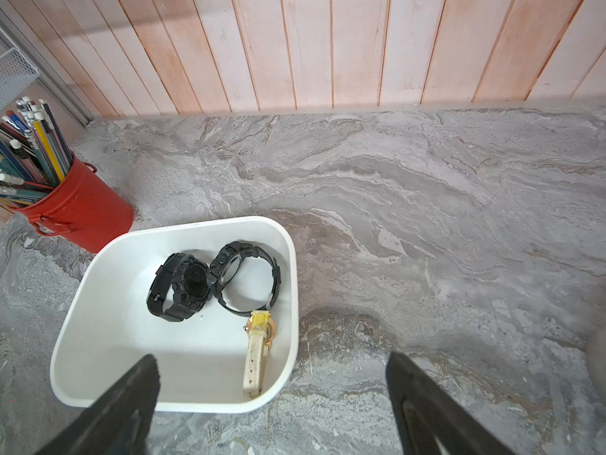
The estimated depth of the point at x=415, y=265 from the camera is 29.6 centimeters.
Seen from the camera, the point at x=388, y=161 lies at a depth of 37.5 centimeters.
The point at x=526, y=356 lies at a distance from the point at x=388, y=161 of about 24.3 centimeters.
A string stretched from the point at x=541, y=263 to the point at x=415, y=265 would measure 11.4 centimeters.
The camera depth at the point at x=526, y=356 is 24.5 centimeters.
The point at x=135, y=183 has a depth from the camera of 43.9 centimeters.
The camera is separated from the point at x=541, y=263 by 28.2 centimeters.
From the viewpoint of this photo, the point at x=515, y=325 is 25.7 centimeters away.
